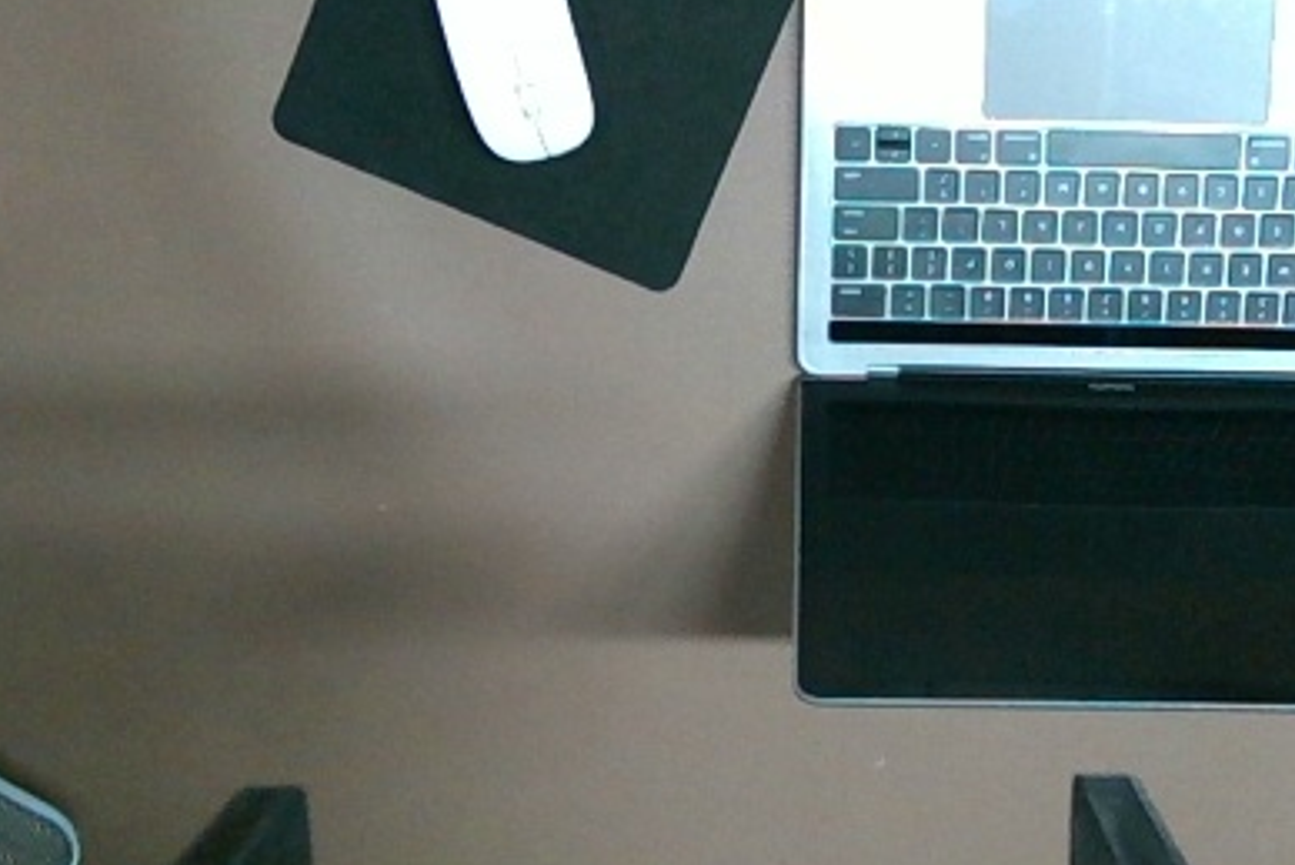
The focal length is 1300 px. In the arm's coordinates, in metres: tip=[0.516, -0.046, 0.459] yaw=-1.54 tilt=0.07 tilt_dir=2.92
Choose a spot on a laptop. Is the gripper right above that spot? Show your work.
Laptop: at (1126, 459)
Going straight down, the gripper lands at: (773, 304)
Gap right in the image ≈ 0.158 m
Gap up in the image ≈ -0.065 m
Image right, in the arm's axes = (cos(yaw), sin(yaw)) = (cos(-1.54), sin(-1.54)) = (0.031, -1.000)
Image up, in the arm's axes = (-sin(yaw), cos(yaw)) = (1.000, 0.031)
Move = gap right * image right + gap up * image up = 0.158 * (0.031, -1.000) + (-0.065) * (1.000, 0.031) = (-0.060, -0.160) m
Goal = tip + move = (0.516, -0.046) + (-0.060, -0.160) = (0.456, -0.206) m
Length of the move = sqrt((-0.060)^2 + (-0.160)^2) = 0.171 m
Lined up (within 0.02 m)? 0.171 >= 0.02, so no
